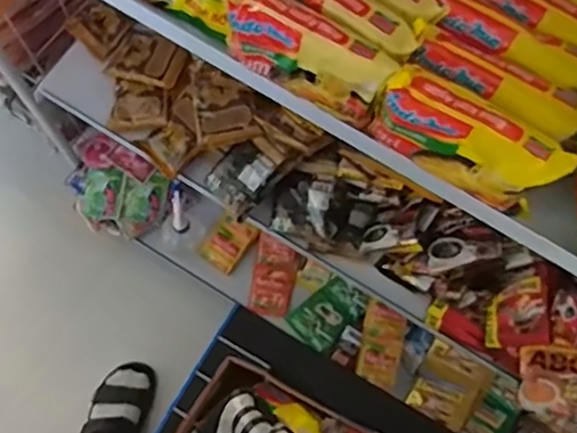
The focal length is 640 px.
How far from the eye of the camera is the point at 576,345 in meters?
0.793

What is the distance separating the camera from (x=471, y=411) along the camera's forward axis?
45.41 inches

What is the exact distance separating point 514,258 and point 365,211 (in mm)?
208

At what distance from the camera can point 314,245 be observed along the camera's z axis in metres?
0.875

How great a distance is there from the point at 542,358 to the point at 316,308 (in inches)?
19.38

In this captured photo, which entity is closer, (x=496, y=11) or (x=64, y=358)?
(x=496, y=11)

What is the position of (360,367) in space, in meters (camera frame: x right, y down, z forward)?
(0.132, 0.275, 1.172)

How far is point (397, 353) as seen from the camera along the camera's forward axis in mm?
1198

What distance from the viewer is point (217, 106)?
2.921 feet

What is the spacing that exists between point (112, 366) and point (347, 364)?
1.547ft

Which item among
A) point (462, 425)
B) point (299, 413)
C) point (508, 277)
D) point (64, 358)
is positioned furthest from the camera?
point (64, 358)

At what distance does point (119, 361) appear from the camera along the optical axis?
128.6 centimetres

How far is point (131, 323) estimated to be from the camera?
132.0 cm

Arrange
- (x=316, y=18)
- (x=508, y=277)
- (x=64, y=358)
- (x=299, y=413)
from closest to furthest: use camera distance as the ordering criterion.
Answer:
(x=316, y=18), (x=299, y=413), (x=508, y=277), (x=64, y=358)

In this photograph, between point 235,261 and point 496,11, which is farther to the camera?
point 235,261

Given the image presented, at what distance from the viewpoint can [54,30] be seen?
1010mm

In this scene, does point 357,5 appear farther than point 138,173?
No

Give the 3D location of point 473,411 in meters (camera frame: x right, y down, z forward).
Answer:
(0.332, 0.350, 1.157)

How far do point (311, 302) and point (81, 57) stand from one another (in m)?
0.600

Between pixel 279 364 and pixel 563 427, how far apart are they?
1.693ft

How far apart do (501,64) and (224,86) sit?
1.682 feet

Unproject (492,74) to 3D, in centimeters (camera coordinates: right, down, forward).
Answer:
(13.6, -9.5, 43.0)

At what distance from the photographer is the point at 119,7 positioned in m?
0.499
